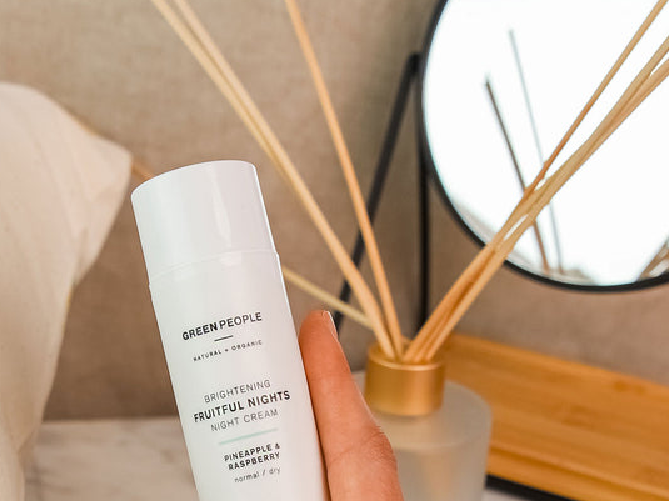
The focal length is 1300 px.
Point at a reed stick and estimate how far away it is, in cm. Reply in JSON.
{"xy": [337, 139], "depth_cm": 49.3}
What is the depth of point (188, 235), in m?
0.339
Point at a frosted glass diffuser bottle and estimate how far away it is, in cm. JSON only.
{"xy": [433, 447], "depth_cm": 49.1}
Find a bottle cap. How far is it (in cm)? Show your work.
Pixel: (200, 214)
Opposite edges: (138, 229), (263, 199)
Span in the image = √((263 - 138)² + (229 - 199)²) = 129 px
Actual span ≈ 3.3 cm
Distance from the camera = focal length × actual span / span in the image = 1300 × 3.3 / 129 = 33.3 cm
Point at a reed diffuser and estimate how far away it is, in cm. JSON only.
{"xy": [397, 359], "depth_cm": 49.8}
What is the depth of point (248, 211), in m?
0.343
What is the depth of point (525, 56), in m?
0.579
